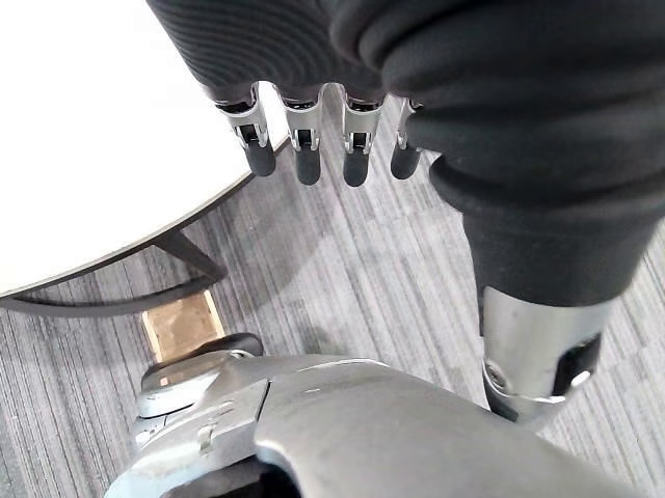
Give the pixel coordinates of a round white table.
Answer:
(94, 135)

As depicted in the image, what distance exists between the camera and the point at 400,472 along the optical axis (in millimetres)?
79

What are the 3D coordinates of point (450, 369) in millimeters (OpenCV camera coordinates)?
(213, 217, 614)

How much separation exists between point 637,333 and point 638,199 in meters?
0.939

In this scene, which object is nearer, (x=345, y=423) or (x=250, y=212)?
(x=345, y=423)

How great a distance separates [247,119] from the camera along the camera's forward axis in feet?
0.461

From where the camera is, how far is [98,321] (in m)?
0.522

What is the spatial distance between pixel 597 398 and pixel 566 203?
86.2 centimetres

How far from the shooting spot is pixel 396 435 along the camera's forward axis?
90mm

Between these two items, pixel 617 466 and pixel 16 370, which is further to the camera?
pixel 617 466

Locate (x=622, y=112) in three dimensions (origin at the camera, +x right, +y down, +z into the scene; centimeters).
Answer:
(3.9, -2.0, 4.4)

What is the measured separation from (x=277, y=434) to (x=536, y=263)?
0.100 meters

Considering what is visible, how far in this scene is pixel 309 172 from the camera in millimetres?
192

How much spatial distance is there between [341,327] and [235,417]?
0.447m

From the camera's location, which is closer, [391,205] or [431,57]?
[431,57]

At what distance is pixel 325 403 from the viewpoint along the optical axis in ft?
0.390

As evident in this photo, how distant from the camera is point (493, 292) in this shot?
71 millimetres

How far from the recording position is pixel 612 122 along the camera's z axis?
0.044m
